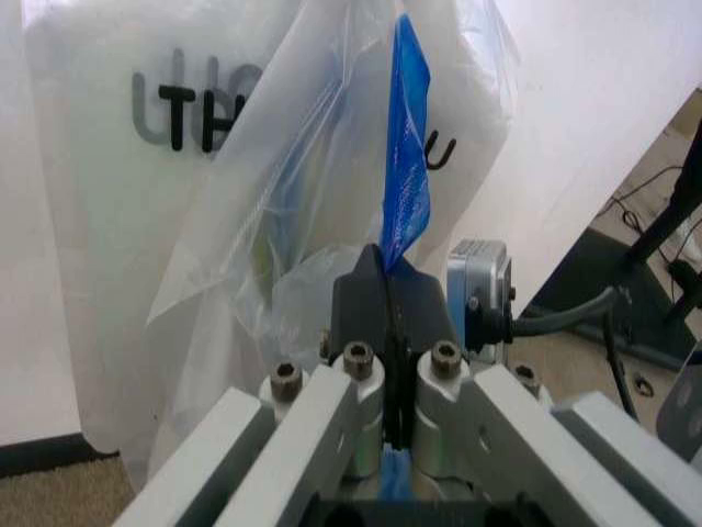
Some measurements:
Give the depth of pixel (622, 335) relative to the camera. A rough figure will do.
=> Its depth is about 1.08 metres.
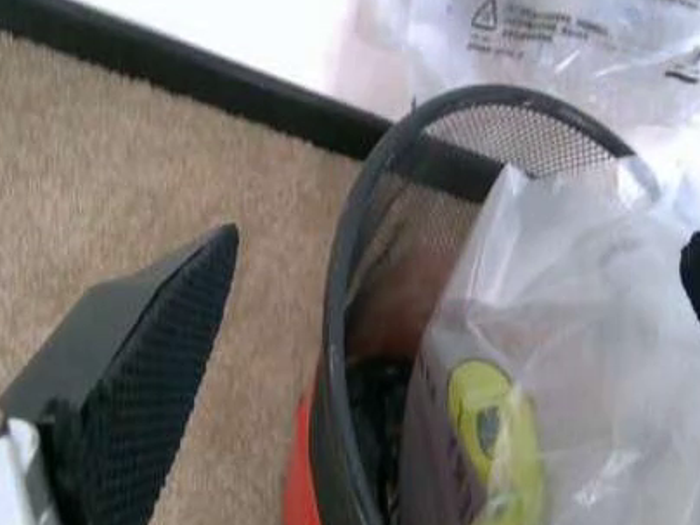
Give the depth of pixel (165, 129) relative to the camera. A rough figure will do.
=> Its depth is about 0.54 metres.
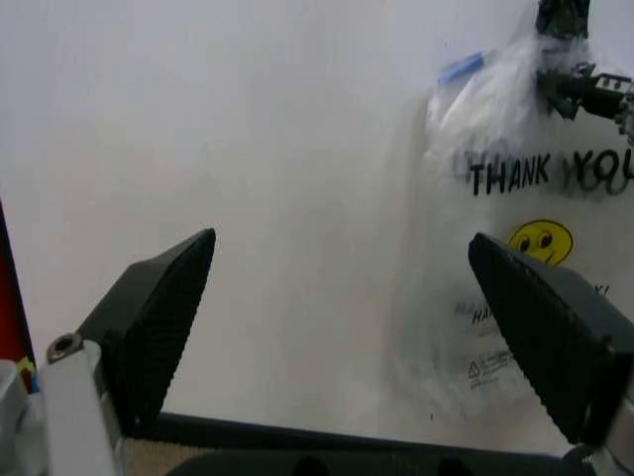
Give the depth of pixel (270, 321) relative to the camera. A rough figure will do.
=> Its depth is about 0.54 metres.
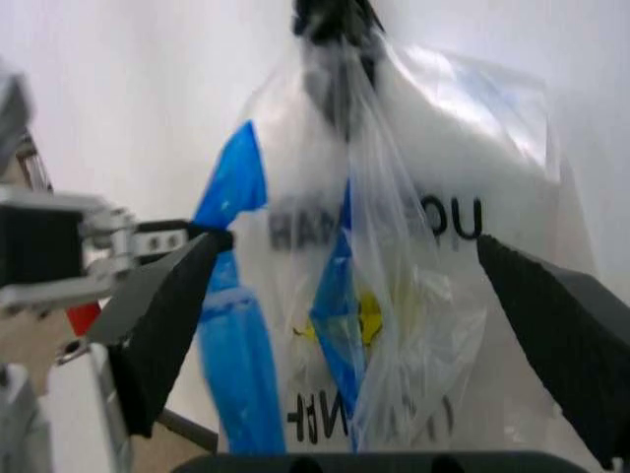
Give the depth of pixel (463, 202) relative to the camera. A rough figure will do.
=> Its depth is about 0.27 metres.
